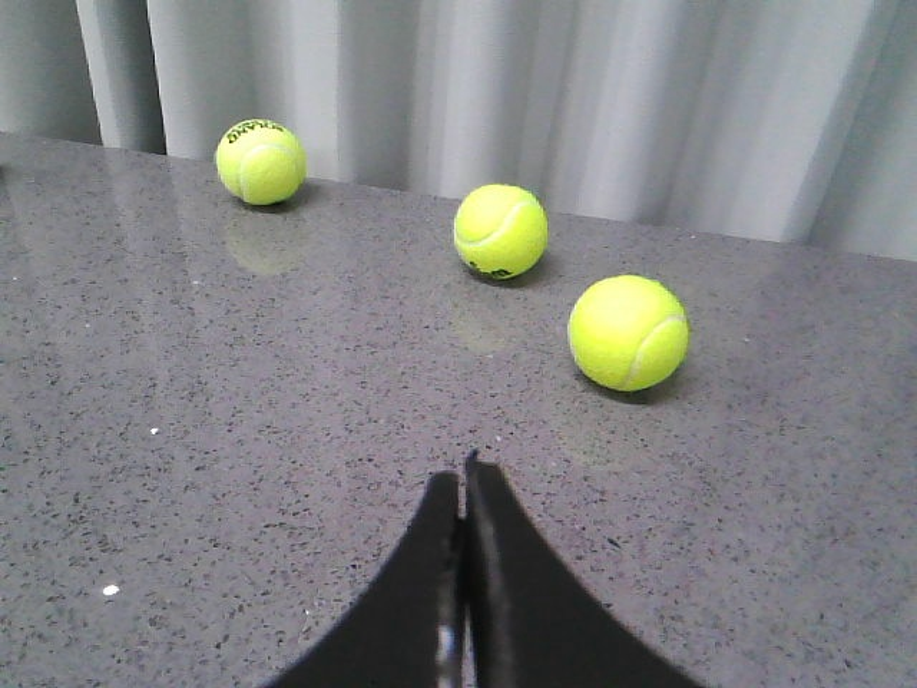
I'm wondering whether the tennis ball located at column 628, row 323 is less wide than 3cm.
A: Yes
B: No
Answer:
B
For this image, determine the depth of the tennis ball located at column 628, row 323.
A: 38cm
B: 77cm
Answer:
A
